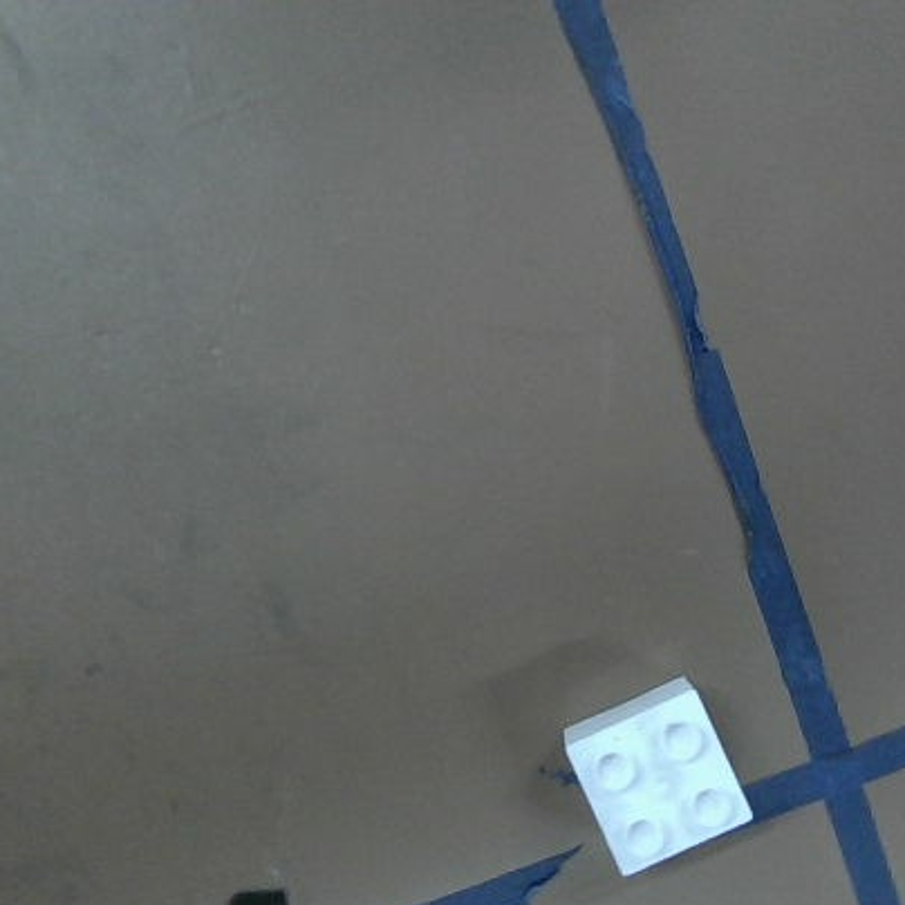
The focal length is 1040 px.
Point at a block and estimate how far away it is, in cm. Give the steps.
Pixel: (650, 762)
Opposite edges: (592, 805), (720, 746)
Size in pixels = √((720 - 592)² + (805 - 746)²) = 141 px
Real size ≈ 3.1 cm
Depth = focal length · real size / size in pixels = 1040 · 3.1 / 141 = 22.9 cm
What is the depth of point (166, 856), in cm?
24.7
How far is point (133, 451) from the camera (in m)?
0.236
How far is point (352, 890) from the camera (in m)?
0.250
